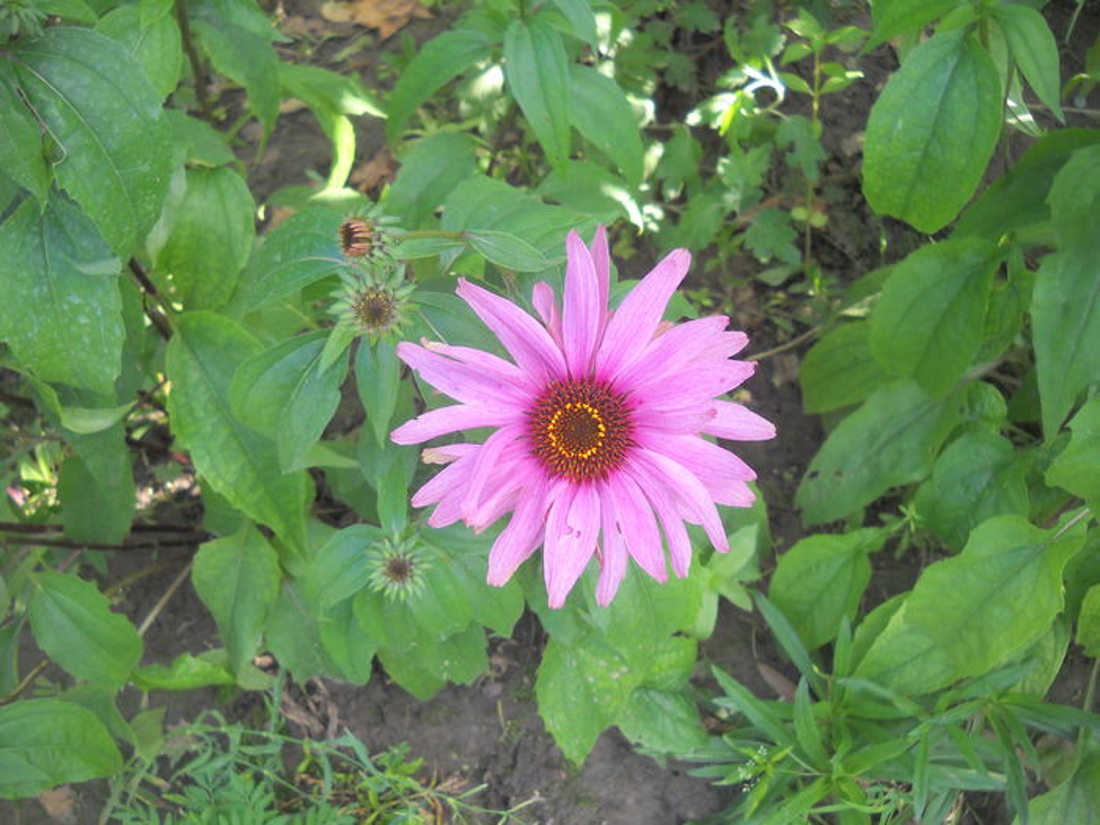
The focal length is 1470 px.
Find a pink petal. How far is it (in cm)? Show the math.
Location: (580, 308)
Endpoints: (575, 233), (580, 377)
Apparent size = √((580 − 575)² + (377 − 233)²) = 144 px
True size ≈ 3.8 cm
Depth = focal length × true size ÷ apparent size = 1470 × 3.8 ÷ 144 = 38.8 cm
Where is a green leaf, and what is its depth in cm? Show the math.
Location: (222, 431)
Endpoints: (179, 318), (296, 544)
Apparent size = √((296 − 179)² + (544 − 318)²) = 254 px
True size ≈ 8.2 cm
Depth = focal length × true size ÷ apparent size = 1470 × 8.2 ÷ 254 = 47.5 cm
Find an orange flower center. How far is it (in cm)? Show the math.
Location: (580, 429)
Endpoints: (544, 392), (616, 465)
Apparent size = √((616 − 544)² + (465 − 392)²) = 103 px
True size ≈ 2.9 cm
Depth = focal length × true size ÷ apparent size = 1470 × 2.9 ÷ 103 = 41.4 cm
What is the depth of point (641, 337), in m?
0.39
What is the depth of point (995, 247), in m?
0.53
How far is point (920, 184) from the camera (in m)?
0.48
